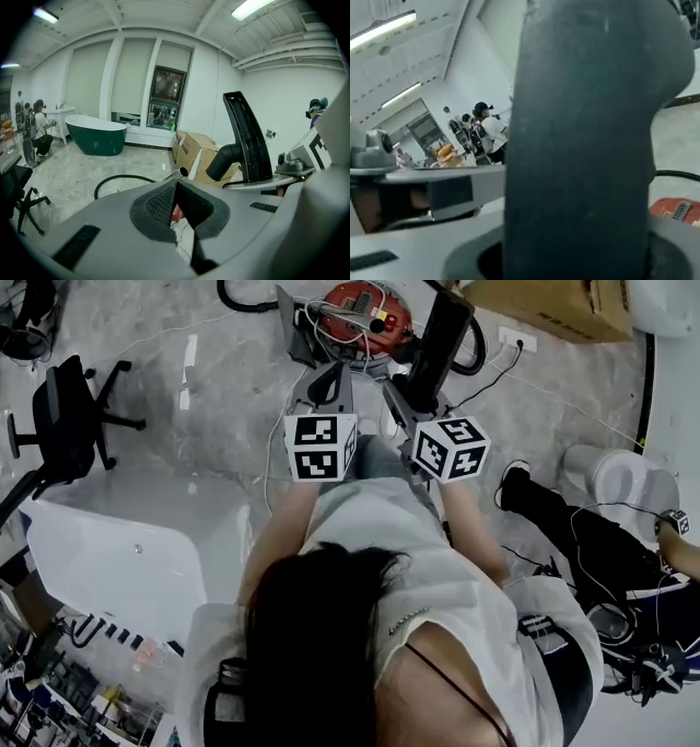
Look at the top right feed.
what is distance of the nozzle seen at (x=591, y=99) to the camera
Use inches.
It's roughly 2.0 inches from the lens.
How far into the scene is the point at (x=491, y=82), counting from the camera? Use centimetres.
The camera is 372.9 centimetres from the point at (x=491, y=82).
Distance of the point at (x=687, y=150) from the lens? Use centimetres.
That's 93.5 centimetres.
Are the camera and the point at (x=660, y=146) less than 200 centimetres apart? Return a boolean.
True
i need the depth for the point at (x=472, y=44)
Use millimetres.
Close to 3448 millimetres.
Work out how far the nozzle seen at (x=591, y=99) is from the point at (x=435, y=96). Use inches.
It's about 248.2 inches.
